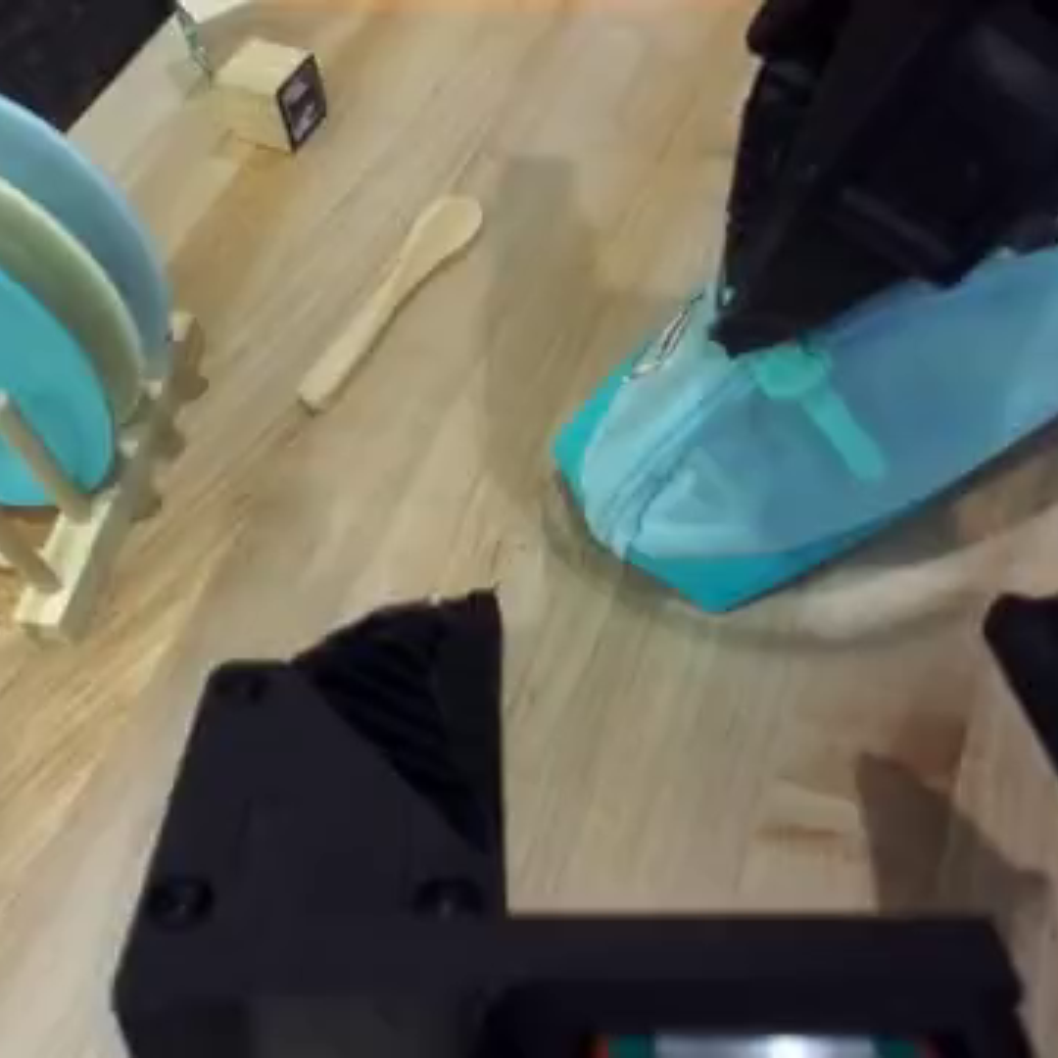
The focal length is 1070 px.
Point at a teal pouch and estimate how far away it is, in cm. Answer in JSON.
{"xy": [897, 383], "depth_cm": 27.6}
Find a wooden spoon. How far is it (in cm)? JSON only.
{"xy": [436, 236], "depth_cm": 40.9}
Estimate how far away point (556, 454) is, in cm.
33.8
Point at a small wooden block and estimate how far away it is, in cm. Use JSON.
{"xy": [274, 89], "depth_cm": 42.4}
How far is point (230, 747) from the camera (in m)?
0.136
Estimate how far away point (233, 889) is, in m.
0.116
